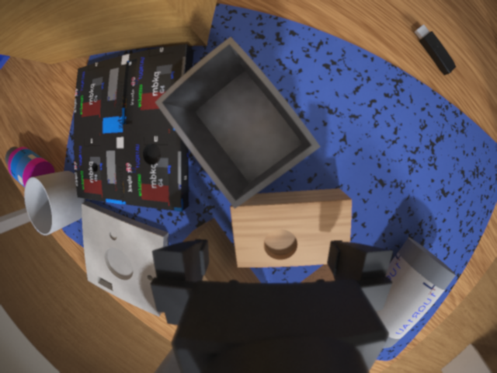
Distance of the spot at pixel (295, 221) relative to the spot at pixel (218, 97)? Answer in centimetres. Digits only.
11
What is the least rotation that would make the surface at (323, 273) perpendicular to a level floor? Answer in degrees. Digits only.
47
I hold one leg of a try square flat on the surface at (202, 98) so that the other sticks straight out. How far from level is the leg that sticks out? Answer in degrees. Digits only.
0
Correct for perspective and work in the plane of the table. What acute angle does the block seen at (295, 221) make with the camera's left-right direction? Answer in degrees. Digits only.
5
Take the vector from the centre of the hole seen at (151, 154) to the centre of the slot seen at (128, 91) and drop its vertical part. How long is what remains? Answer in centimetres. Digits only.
6
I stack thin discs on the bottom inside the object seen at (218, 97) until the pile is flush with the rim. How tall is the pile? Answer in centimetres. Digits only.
6
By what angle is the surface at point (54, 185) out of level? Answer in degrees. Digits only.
89
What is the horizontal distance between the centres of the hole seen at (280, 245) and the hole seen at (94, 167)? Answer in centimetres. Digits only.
18
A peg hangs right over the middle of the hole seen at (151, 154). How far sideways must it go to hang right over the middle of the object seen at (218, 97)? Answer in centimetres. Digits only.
8
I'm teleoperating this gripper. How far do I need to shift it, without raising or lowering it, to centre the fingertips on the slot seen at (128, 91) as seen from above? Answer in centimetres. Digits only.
16
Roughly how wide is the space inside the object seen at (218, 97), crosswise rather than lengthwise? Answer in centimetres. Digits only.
5
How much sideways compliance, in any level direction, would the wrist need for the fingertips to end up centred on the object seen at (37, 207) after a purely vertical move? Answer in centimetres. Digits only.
24
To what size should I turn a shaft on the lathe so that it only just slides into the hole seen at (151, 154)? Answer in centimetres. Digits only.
2
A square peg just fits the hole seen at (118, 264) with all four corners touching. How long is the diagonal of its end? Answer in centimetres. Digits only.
4
